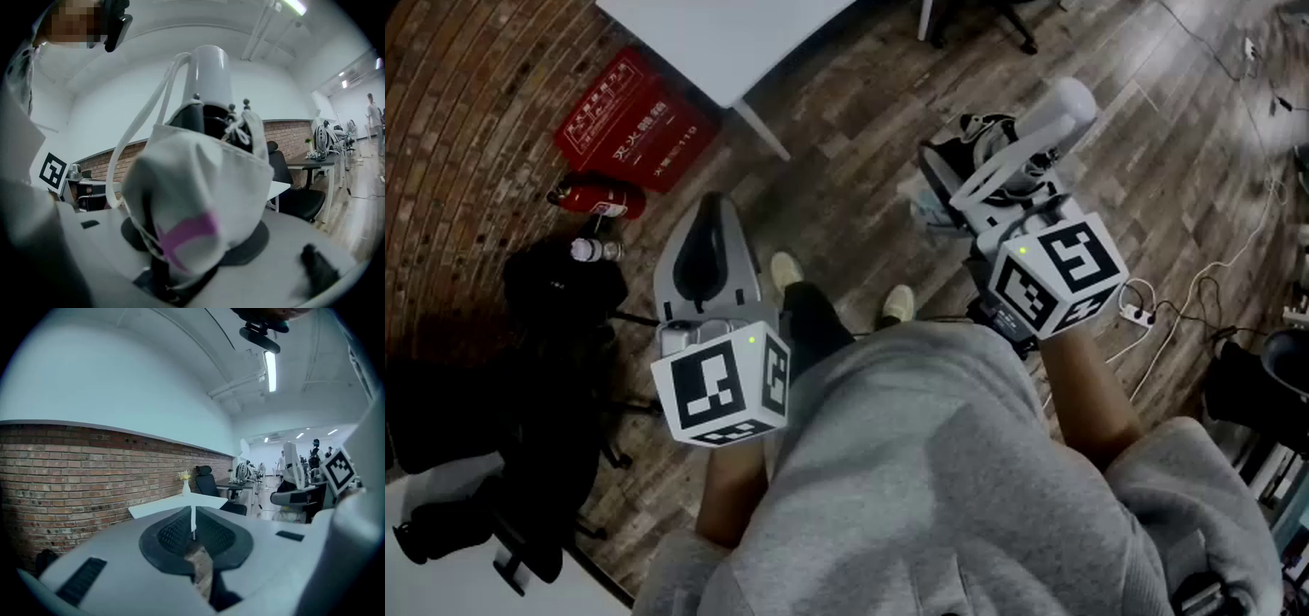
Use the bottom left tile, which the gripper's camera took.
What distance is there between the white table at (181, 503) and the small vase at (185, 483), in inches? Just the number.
10.8
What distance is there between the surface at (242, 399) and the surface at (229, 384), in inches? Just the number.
56.4
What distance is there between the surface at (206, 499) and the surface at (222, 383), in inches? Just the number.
101.2
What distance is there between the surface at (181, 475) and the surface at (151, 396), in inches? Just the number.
38.5
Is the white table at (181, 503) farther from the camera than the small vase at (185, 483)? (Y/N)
N.
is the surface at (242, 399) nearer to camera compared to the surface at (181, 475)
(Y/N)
N.
